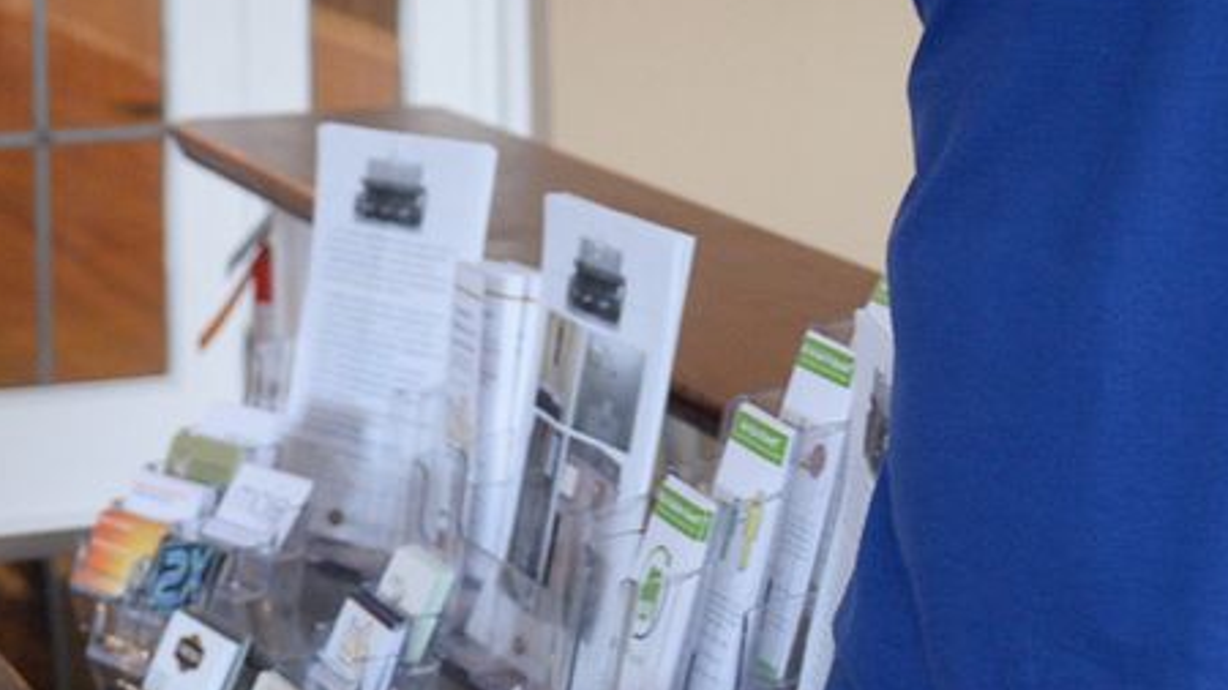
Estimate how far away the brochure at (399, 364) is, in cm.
246.3
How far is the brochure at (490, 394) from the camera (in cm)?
228.1
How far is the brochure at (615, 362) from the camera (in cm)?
215.0
